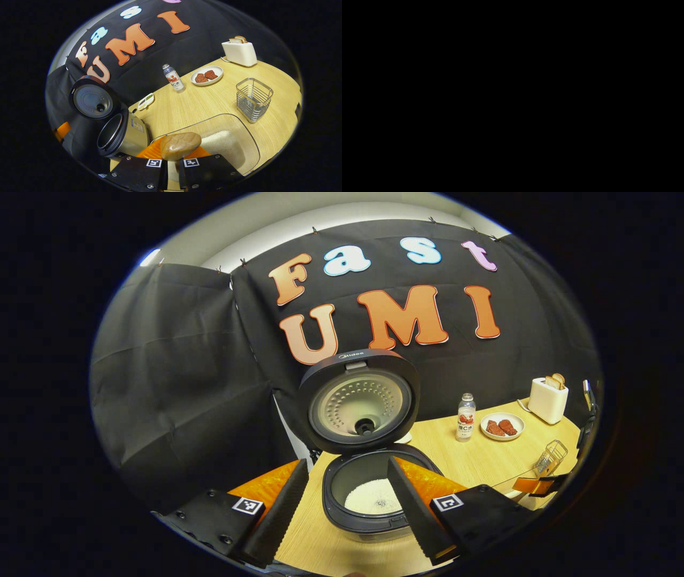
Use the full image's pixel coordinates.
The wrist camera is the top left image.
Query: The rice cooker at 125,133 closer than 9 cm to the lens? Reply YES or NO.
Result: NO
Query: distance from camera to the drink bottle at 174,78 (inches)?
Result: Somewhere near 17.2 in.
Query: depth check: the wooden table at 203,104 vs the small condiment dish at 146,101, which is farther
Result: The farther one is the small condiment dish.
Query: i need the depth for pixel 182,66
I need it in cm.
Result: It's roughly 65.0 cm from the lens.
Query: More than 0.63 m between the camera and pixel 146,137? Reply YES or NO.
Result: NO
